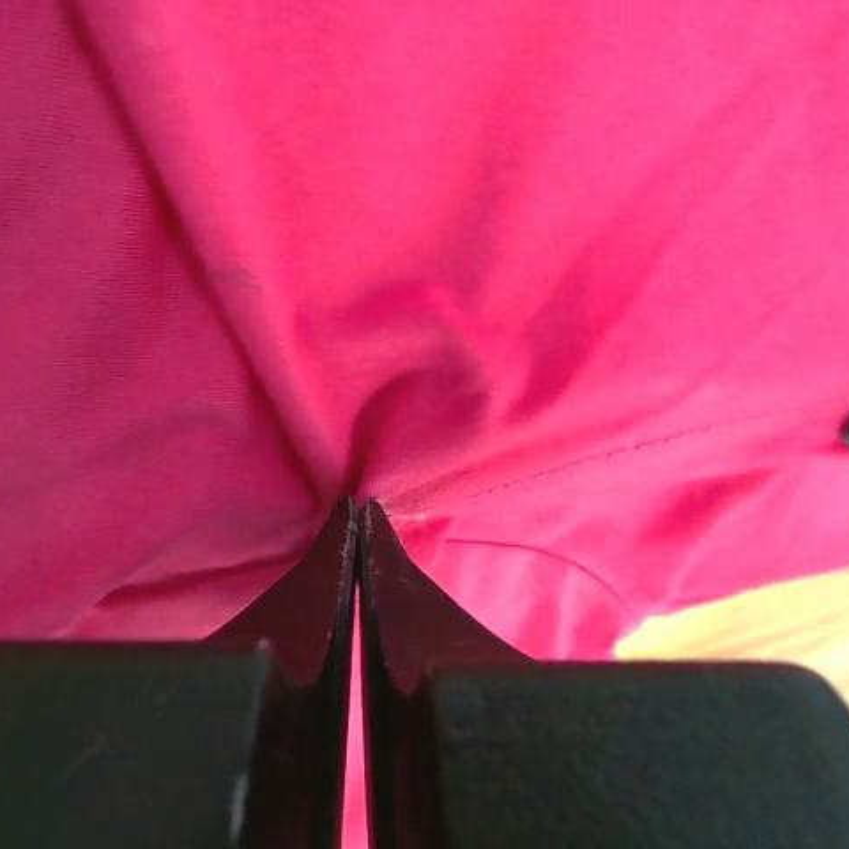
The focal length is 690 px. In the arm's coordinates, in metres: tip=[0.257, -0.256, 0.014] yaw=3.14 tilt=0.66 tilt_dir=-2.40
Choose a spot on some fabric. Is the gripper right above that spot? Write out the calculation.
Fabric: pixel (545, 275)
Spot straight below the gripper: (357, 524)
Gap right in the picture: about 0.038 m
Gap up in the picture: about 0.051 m
Picture right, in the arm's axes = (cos(yaw), sin(yaw)) = (cos(3.14), sin(3.14)) = (-1.000, 0.002)
Picture up, in the arm's axes = (-sin(yaw), cos(yaw)) = (-0.002, -1.000)
Move = gap right * picture right + gap up * picture up = 0.038 * (-1.000, 0.002) + 0.051 * (-0.002, -1.000) = (-0.038, -0.051) m
Goal = tip + move = (0.257, -0.256) + (-0.038, -0.051) = (0.219, -0.307) m
Length of the move = sqrt((-0.038)^2 + (-0.051)^2) = 0.064 m
Lined up (within 0.02 m)? 0.064 >= 0.02, so no
